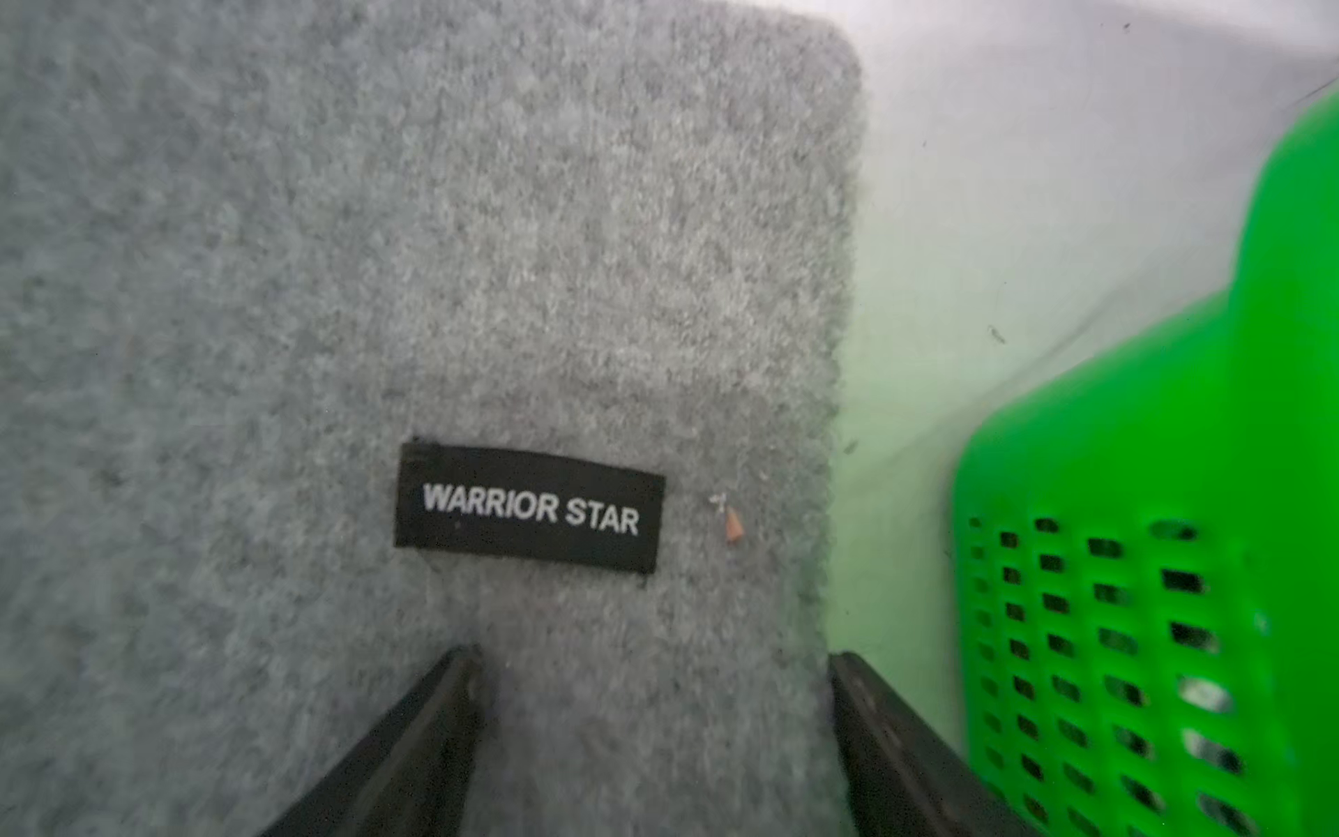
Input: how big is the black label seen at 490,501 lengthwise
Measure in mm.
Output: 55
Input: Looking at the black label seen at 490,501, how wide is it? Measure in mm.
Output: 21
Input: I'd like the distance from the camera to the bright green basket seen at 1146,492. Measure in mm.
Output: 74
